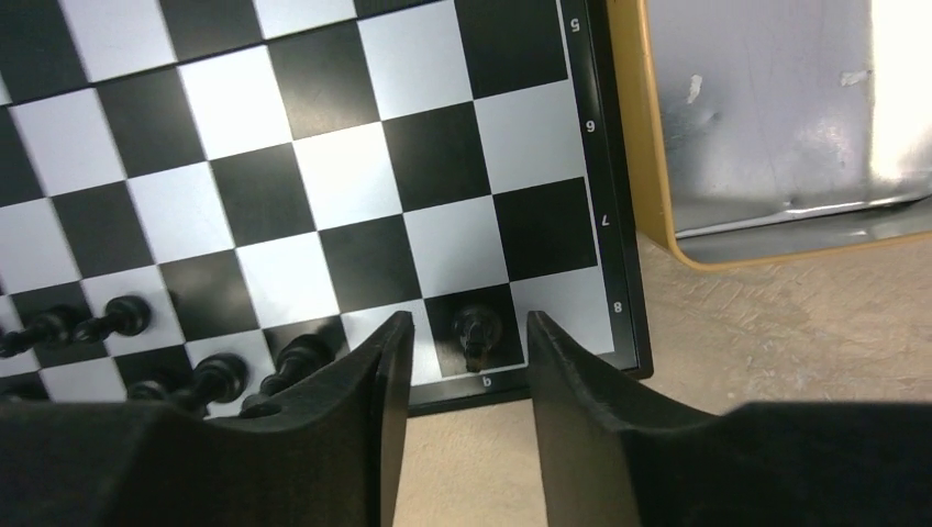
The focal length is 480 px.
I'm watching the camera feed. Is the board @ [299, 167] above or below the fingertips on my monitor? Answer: above
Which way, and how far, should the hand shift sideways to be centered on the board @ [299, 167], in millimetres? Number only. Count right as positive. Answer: -59
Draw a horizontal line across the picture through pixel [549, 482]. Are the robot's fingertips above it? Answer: yes
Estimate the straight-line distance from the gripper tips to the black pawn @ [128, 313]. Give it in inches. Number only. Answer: 5.1
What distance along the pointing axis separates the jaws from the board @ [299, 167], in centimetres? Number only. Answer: 4.9
